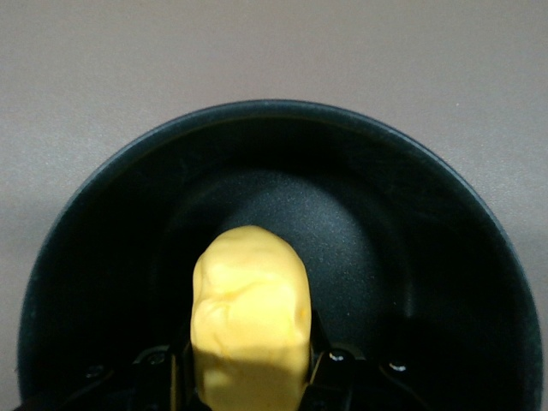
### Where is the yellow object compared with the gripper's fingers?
The yellow object is between the gripper's fingers.

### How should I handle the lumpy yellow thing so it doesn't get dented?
Gently, with a light grip

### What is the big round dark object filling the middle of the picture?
A black cooking pot or pan

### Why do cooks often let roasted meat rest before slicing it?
So it keeps more of its juices

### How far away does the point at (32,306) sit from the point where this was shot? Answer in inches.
It's about 4.3in away.

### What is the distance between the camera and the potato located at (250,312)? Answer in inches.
Roughly 4.9in.

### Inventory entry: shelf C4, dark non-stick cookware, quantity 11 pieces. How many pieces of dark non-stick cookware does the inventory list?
11 pieces

